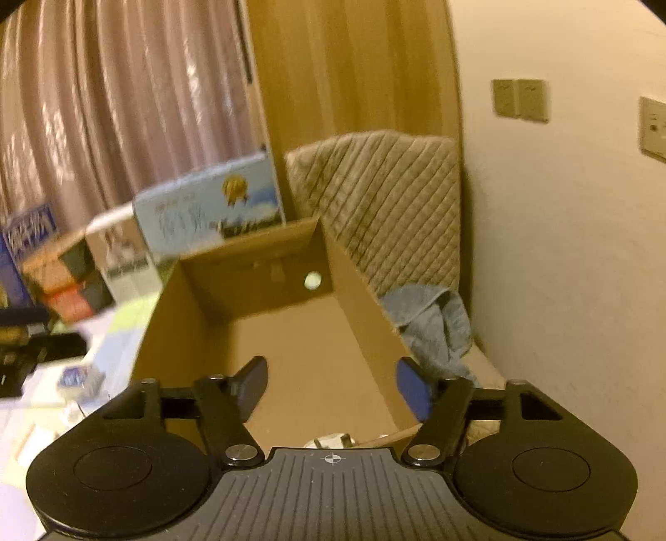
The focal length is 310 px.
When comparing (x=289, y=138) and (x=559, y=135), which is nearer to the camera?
(x=559, y=135)

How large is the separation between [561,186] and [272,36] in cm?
66.4

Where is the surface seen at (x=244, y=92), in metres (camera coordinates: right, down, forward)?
(-0.409, -0.897, 1.183)

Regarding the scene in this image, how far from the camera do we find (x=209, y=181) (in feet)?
1.644

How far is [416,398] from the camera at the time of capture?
0.100 meters

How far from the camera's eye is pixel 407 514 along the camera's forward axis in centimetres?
4.0

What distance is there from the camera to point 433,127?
683 millimetres

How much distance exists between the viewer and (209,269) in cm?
41.0

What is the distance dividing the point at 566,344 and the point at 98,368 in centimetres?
90.6

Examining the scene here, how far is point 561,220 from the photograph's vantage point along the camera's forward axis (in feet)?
1.564

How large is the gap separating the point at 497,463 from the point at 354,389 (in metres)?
0.293

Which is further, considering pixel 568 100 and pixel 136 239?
pixel 136 239

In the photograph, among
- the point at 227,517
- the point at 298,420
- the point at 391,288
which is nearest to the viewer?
the point at 227,517

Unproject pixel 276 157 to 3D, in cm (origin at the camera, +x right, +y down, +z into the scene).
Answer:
(-12.6, -29.0, 64.0)

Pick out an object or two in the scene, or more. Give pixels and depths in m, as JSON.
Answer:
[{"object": "cardboard box", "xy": [266, 266], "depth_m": 0.429}]

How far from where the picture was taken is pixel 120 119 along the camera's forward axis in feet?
3.491

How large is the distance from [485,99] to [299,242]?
1.871ft

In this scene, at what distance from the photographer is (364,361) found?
0.361m
